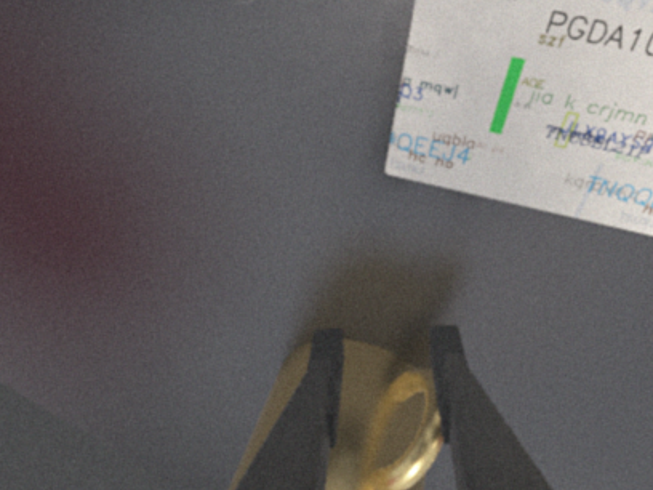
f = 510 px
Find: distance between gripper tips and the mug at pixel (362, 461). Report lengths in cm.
7.1cm
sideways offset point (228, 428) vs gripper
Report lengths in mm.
Left: 98mm
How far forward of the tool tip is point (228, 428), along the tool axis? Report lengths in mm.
111mm
